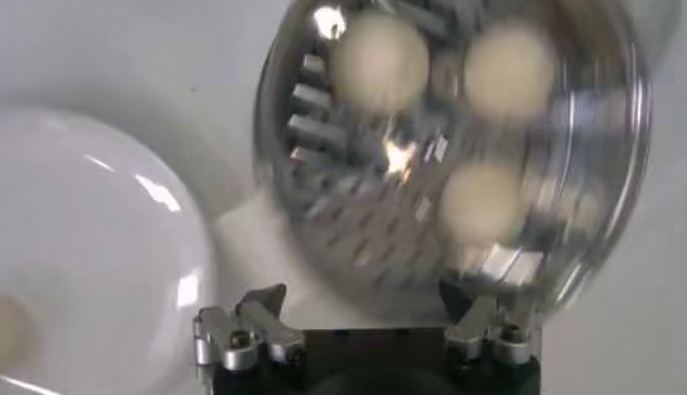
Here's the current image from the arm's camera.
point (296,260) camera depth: 28 centimetres
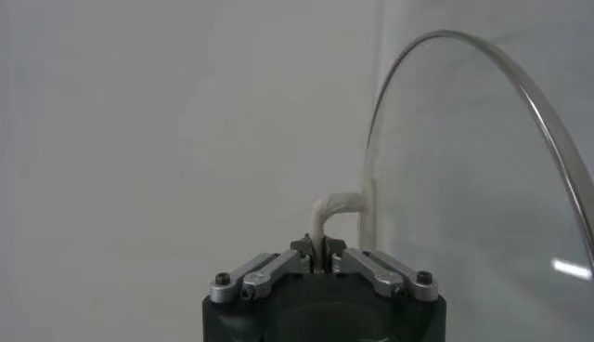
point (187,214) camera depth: 43 centimetres
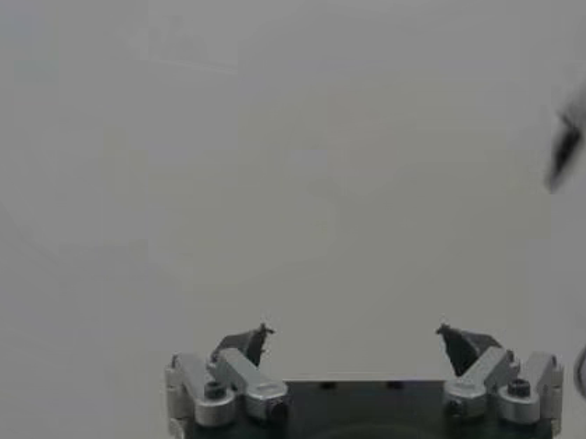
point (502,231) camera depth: 53 centimetres
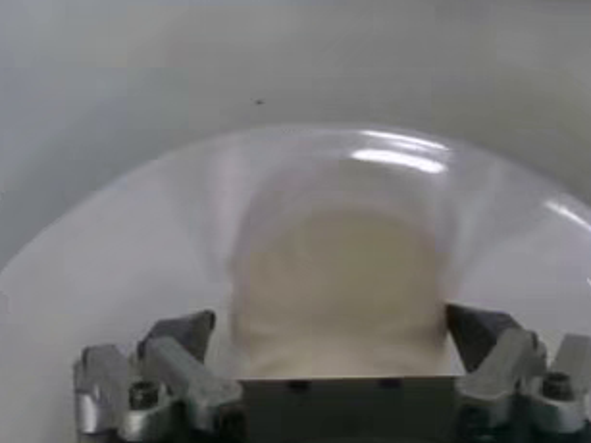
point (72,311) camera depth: 24 centimetres
